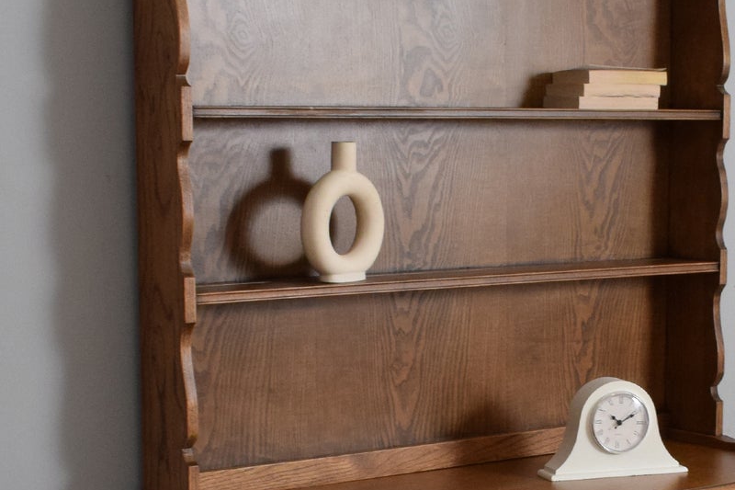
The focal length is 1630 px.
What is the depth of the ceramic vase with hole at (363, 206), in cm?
269.7
